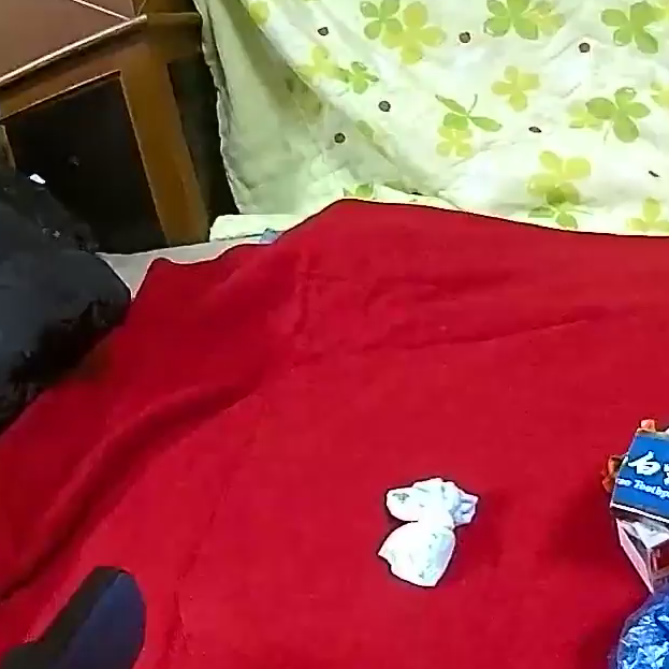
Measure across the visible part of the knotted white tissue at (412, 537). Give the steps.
True size ≈ 7.2 cm
Edge pixels: (394, 573), (444, 479)
Apparent size = √((444 − 394)² + (573 − 479)²) = 106 px
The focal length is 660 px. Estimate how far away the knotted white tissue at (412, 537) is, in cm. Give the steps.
Depth = focal length × true size ÷ apparent size = 660 × 7.2 ÷ 106 = 44.8 cm
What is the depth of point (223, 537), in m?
0.472
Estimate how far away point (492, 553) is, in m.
0.416
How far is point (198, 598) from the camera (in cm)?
42.1
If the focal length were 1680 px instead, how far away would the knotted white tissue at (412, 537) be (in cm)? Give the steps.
Depth = focal length × true size ÷ apparent size = 1680 × 7.2 ÷ 106 = 114.1 cm
